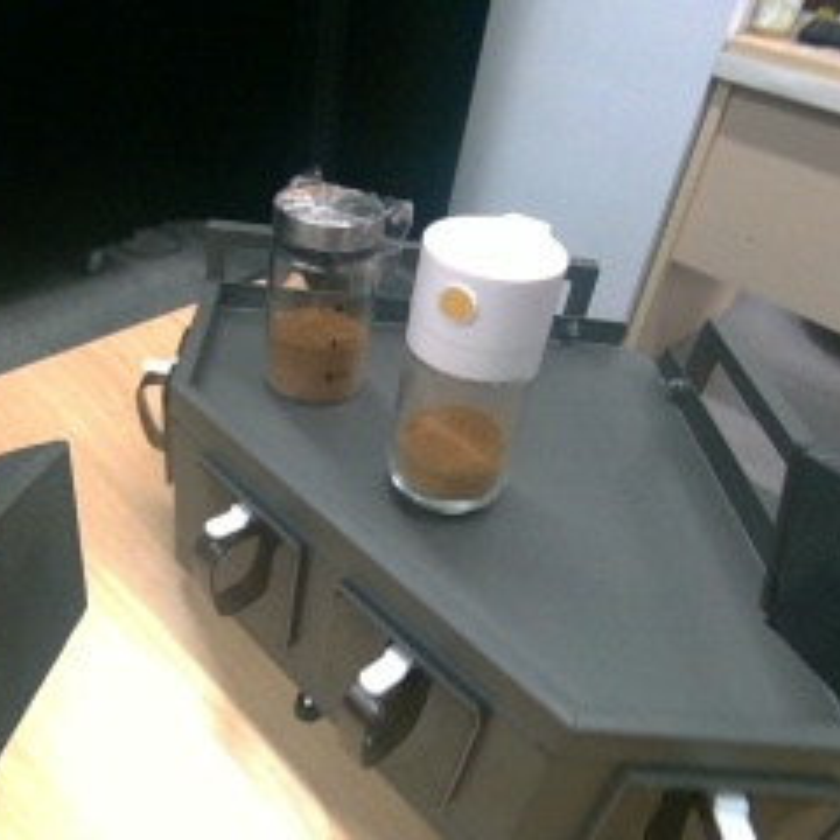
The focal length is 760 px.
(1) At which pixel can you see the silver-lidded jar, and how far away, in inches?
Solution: (x=323, y=292), 16.3 in
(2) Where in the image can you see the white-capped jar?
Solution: (x=474, y=358)
